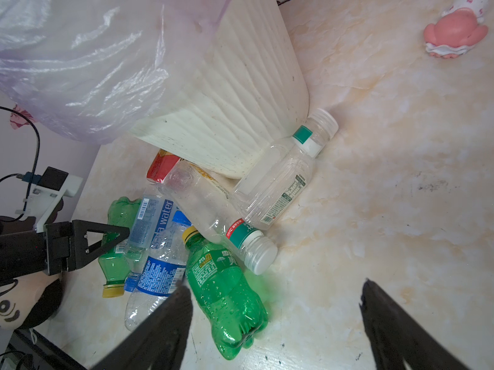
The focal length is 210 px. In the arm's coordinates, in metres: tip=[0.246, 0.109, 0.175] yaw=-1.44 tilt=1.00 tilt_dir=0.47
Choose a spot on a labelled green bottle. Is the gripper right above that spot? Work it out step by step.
Labelled green bottle: at (222, 281)
Spot straight below the gripper: (348, 291)
Gap right in the image ≈ -0.136 m
Gap up in the image ≈ 0.009 m
Image right, in the arm's axes = (cos(yaw), sin(yaw)) = (cos(-1.44), sin(-1.44)) = (0.130, -0.991)
Image up, in the arm's axes = (-sin(yaw), cos(yaw)) = (0.991, 0.130)
Move = gap right × image right + gap up × image up = -0.136 × (0.130, -0.991) + 0.009 × (0.991, 0.130) = (-0.009, 0.136) m
Goal = tip + move = (0.246, 0.109) + (-0.009, 0.136) = (0.237, 0.245) m
Length of the move = √((-0.009)² + 0.136²) = 0.136 m
Lined up (within 0.02 m)? 0.136 ≥ 0.02, so no
